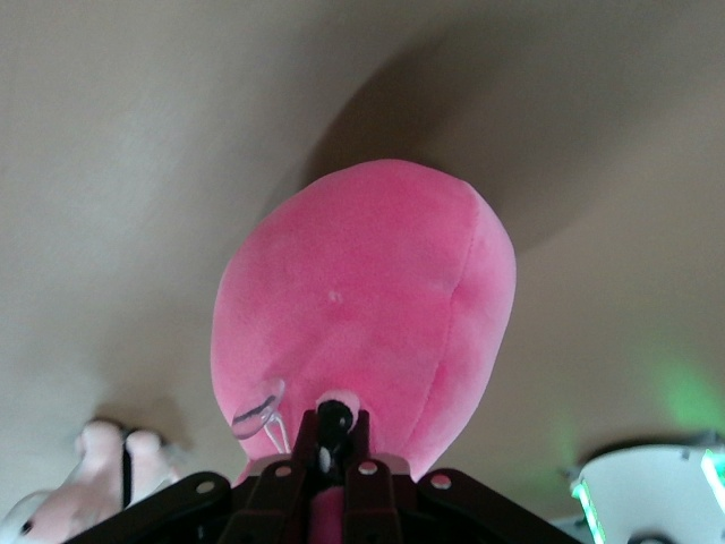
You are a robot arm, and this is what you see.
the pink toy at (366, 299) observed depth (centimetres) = 17.1
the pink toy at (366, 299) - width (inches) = 5.2
